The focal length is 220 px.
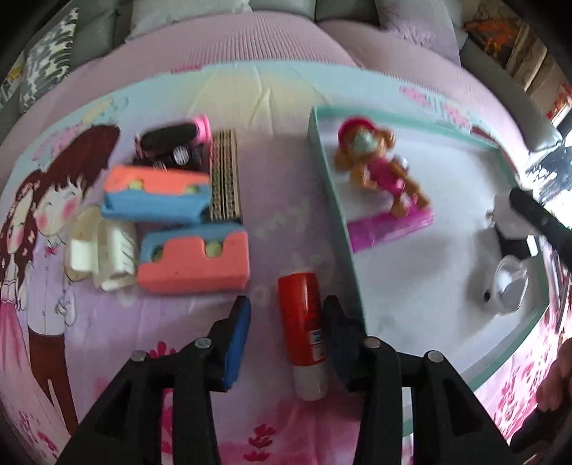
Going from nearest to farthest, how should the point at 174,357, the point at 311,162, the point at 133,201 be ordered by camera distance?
the point at 174,357 < the point at 133,201 < the point at 311,162

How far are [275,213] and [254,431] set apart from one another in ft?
0.477

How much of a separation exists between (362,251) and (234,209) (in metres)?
0.087

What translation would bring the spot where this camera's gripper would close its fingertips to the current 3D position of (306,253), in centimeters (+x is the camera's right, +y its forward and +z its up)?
(1.4, 1.0, 3.0)

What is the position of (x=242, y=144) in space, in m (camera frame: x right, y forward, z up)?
(-0.034, 0.162, 0.083)

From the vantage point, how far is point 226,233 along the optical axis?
0.126 m

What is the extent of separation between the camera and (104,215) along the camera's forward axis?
3.57 inches

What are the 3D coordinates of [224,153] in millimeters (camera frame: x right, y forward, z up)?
(-44, 146, 68)

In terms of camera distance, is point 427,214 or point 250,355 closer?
point 250,355

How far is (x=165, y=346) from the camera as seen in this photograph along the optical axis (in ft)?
0.369

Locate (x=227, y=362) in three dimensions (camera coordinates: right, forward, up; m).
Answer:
(-0.021, 0.071, -0.043)

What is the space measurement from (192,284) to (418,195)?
0.156 metres

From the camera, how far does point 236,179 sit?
14.1 centimetres

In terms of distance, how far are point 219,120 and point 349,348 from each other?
0.650 ft

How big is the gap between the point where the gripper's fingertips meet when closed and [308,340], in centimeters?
3.2

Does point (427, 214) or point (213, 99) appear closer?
point (427, 214)

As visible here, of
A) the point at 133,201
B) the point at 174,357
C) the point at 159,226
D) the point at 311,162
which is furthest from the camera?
the point at 311,162

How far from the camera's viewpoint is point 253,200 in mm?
148

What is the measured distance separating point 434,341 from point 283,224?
140mm

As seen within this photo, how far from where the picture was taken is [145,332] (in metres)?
0.113

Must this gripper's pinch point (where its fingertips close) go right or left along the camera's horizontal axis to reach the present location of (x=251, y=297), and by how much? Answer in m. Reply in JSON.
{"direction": "left", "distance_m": 0.020}

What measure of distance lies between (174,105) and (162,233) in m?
0.156

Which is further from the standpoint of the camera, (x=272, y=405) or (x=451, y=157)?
(x=451, y=157)

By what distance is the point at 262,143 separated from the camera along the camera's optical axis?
16.4 cm

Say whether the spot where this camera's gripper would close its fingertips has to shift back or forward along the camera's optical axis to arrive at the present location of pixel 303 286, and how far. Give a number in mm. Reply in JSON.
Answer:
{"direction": "back", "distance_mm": 20}

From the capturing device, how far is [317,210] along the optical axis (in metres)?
0.150

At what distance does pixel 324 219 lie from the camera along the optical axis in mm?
148
